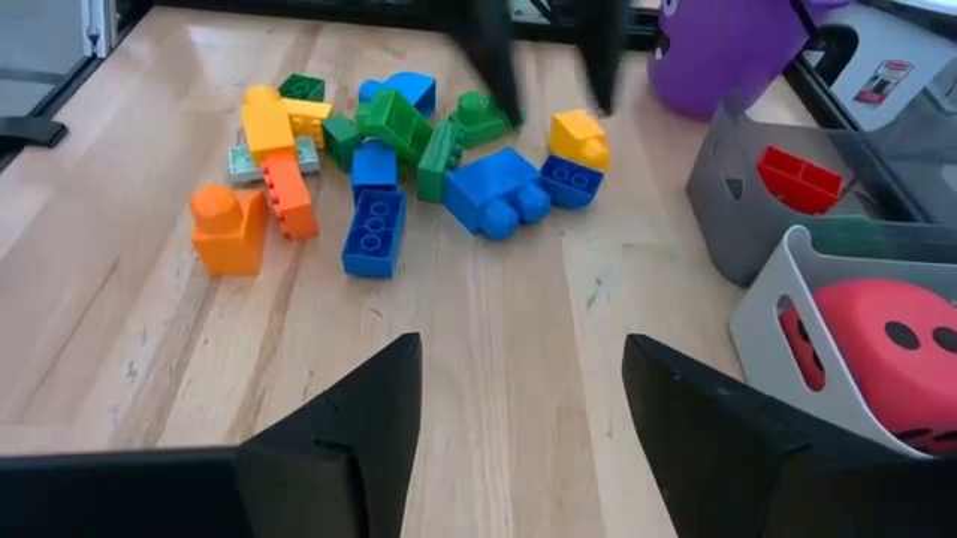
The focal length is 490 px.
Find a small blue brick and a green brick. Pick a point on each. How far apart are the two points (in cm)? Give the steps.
Small blue brick: at (570, 180), depth ~ 37.6 cm
Green brick: at (443, 150), depth ~ 36.5 cm
Gap in the image plane ~ 10.0 cm
Depth gap = 37.6 - 36.5 = 1.1 cm
Total distance = sqrt(gap in the image plane**2 + depth gap**2) = sqrt(10.0**2 + 1.1**2) = 10.1 cm
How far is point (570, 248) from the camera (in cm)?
35.8
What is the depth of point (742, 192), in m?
0.323
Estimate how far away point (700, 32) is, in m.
0.414
